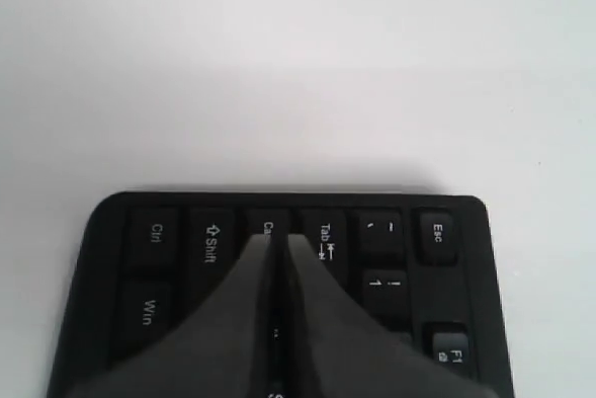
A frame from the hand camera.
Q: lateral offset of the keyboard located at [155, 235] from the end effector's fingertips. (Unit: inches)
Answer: 1.6 inches to the left
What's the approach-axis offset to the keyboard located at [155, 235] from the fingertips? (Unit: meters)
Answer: 0.046 meters
